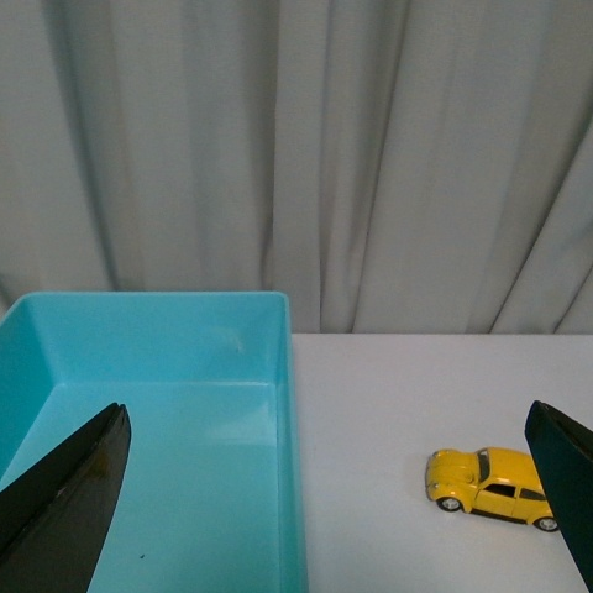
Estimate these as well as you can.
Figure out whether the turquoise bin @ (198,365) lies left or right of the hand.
Pretty sure it's left.
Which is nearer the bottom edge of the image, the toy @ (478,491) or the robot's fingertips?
The toy @ (478,491) is closer to the bottom edge than the robot's fingertips.
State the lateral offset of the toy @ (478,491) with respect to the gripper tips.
Estimate: 139 mm right.
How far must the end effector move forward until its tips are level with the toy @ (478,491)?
Still 164 mm.
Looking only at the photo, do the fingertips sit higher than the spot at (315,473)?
Yes.
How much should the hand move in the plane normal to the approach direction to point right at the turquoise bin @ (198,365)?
The gripper should go 84 mm left and 220 mm down.
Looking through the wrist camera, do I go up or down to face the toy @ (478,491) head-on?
Down, as the camera sees it.
